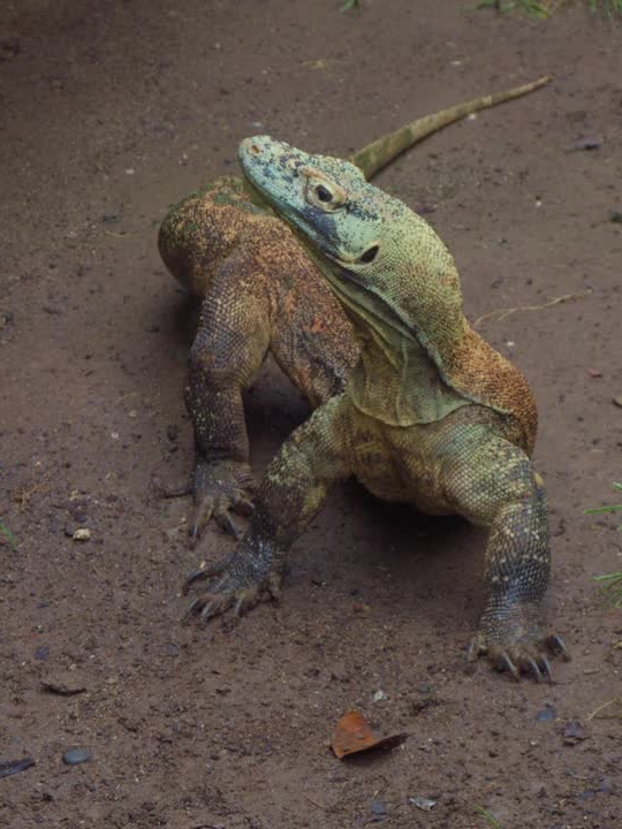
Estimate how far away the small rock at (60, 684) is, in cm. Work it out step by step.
Edge pixels: (40, 687), (87, 685)
True span ≈ 12.6 cm
Span in the image = √((87 − 40)² + (687 − 685)²) = 47 px
Focal length ≈ 1400 px
Depth = focal length × true span ÷ span in the image = 1400 × 12.6 ÷ 47 = 375.3 cm
